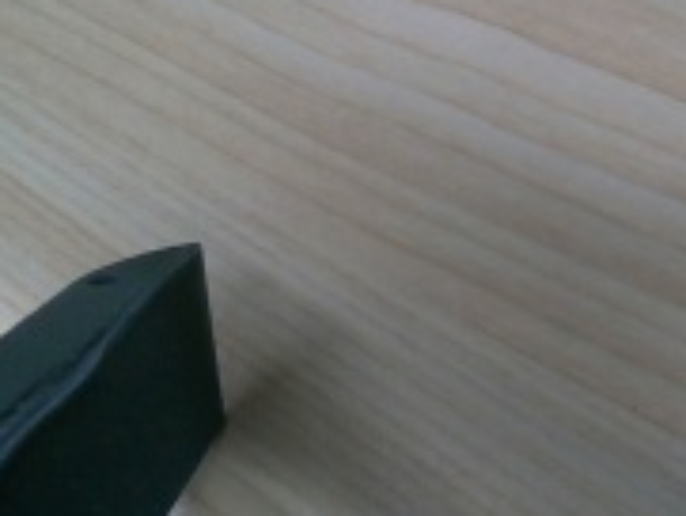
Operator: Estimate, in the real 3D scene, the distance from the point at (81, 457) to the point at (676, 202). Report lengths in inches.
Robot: approximately 2.5 inches
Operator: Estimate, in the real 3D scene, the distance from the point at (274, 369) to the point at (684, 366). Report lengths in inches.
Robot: approximately 1.7 inches
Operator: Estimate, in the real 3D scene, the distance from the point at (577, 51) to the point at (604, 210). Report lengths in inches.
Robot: approximately 0.9 inches
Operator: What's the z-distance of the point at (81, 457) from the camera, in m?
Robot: approximately 0.064 metres
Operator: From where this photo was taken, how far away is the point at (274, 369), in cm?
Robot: approximately 9.1 centimetres
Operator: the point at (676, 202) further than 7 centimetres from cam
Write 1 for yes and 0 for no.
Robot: 1
